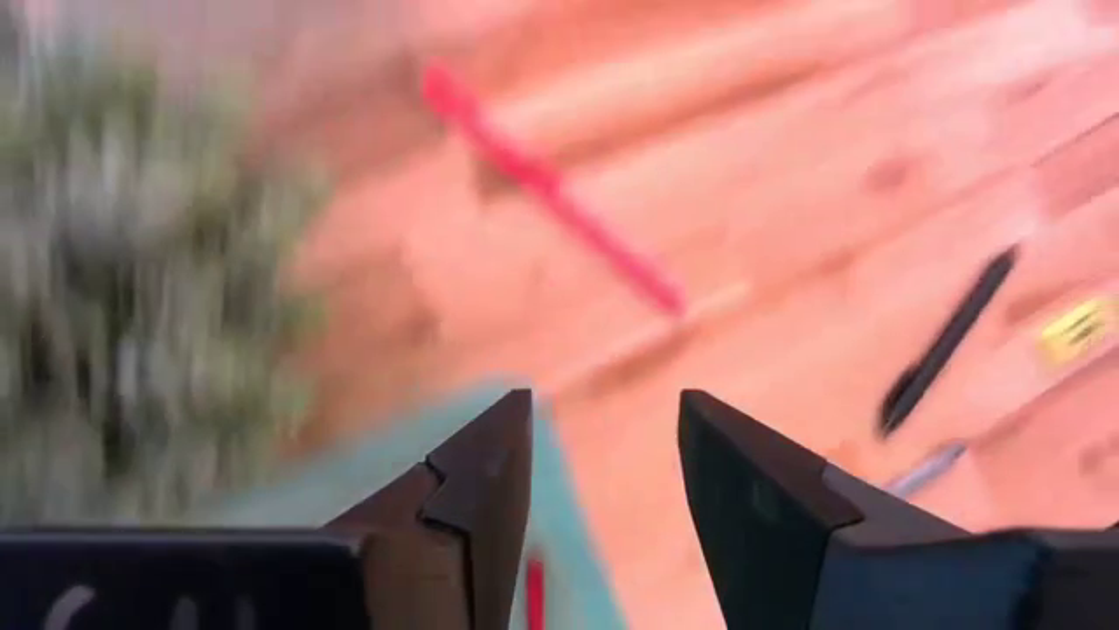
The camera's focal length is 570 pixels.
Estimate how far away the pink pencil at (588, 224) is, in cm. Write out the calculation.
Physical span ≈ 16.4 cm
Edge pixels: (426, 77), (683, 311)
Apparent span = √((683 - 426)² + (311 - 77)²) = 348 px
Distance = focal length × physical span / apparent span = 570 × 16.4 / 348 = 26.9 cm
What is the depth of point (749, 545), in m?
0.08
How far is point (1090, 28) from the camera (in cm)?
36.4
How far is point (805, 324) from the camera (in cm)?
30.0
